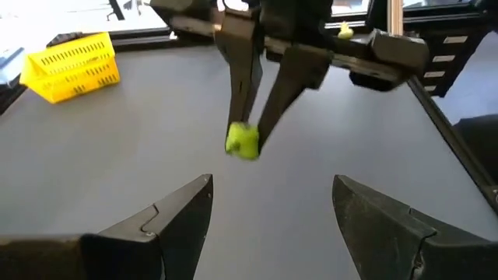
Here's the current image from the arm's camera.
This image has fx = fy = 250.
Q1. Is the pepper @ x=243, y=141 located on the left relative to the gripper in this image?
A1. Yes.

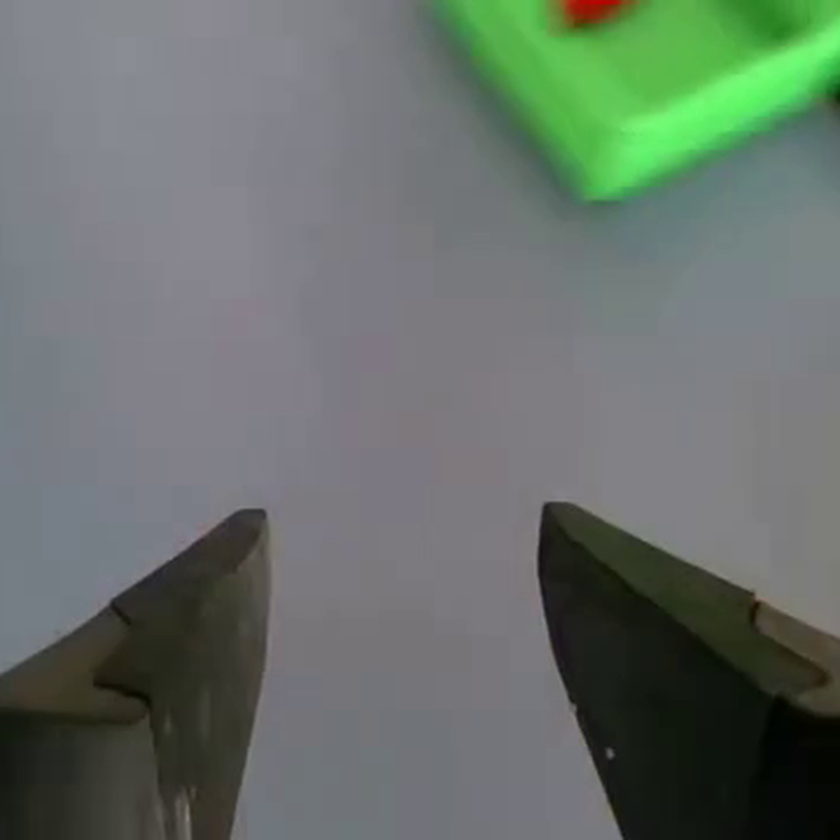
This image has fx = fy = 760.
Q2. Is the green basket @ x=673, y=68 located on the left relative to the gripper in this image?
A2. No.

